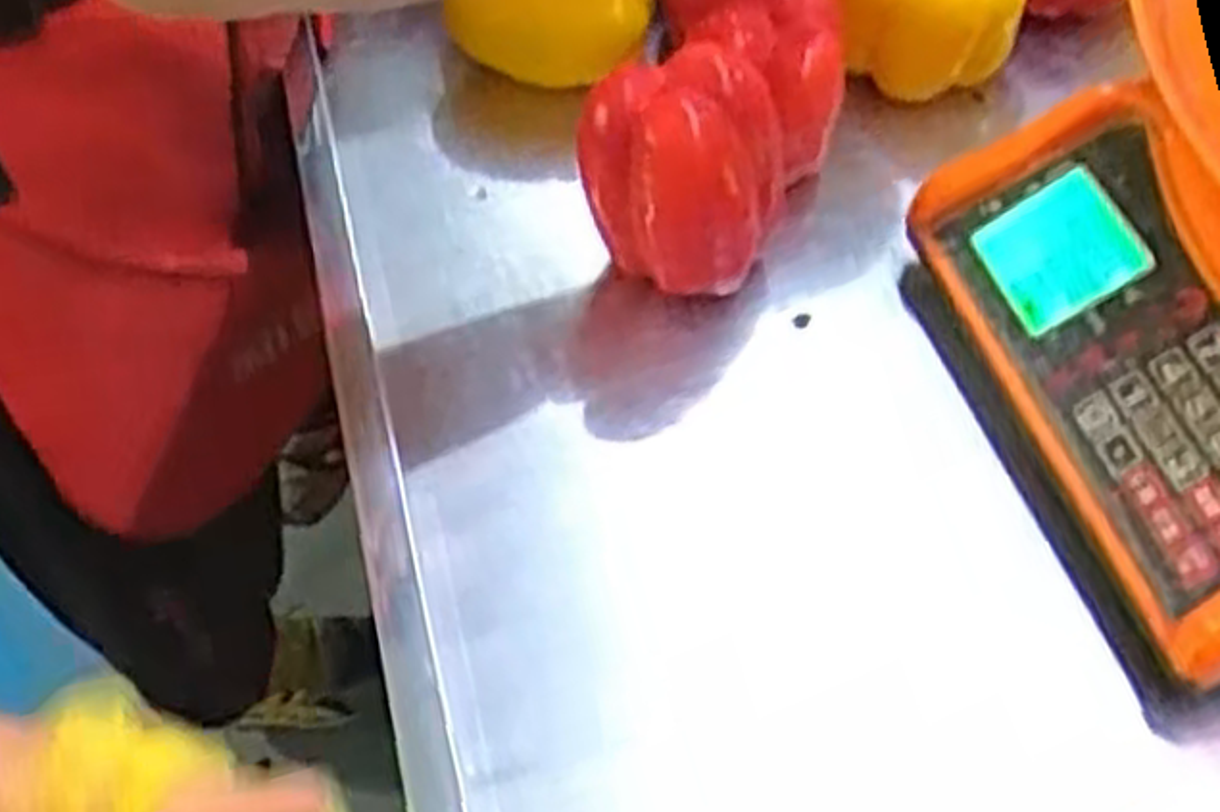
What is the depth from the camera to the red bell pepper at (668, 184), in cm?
58.6
